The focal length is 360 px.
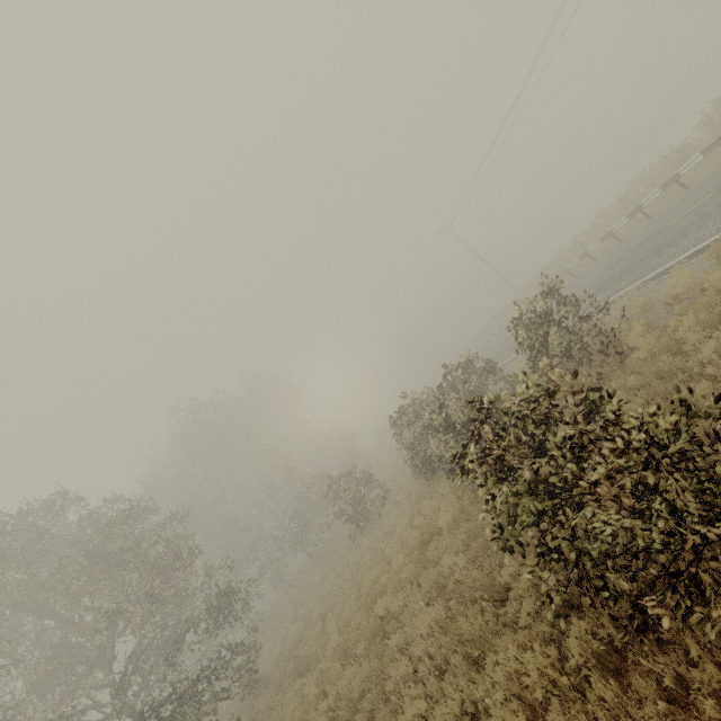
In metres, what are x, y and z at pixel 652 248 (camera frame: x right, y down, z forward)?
(10.79, -4.14, 13.30)

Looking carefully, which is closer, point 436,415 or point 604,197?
point 436,415

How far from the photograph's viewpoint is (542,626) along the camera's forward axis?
5004mm

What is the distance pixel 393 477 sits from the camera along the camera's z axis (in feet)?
86.7

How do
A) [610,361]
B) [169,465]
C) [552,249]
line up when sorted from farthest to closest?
[552,249] → [169,465] → [610,361]

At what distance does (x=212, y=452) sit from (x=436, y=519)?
76.3 ft

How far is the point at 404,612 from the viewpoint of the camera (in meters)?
9.17

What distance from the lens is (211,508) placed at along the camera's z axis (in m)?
25.2

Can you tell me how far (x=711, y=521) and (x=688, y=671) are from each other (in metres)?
1.49

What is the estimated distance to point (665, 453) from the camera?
3.44 meters

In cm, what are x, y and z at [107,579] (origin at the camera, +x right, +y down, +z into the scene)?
(-881, 763, 1255)

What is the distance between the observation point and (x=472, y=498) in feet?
35.9

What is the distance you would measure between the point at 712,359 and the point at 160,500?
32.2 m

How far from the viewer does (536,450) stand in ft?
17.9

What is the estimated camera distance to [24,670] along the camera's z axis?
1426 cm

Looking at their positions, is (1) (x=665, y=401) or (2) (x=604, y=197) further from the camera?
(2) (x=604, y=197)

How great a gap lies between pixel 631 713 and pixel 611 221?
2497 cm

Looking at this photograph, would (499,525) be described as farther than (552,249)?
No

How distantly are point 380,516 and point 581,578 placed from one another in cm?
1689

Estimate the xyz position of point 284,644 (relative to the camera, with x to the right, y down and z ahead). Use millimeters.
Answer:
(-3632, 13587, 17219)

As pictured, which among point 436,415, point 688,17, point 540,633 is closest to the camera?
point 540,633
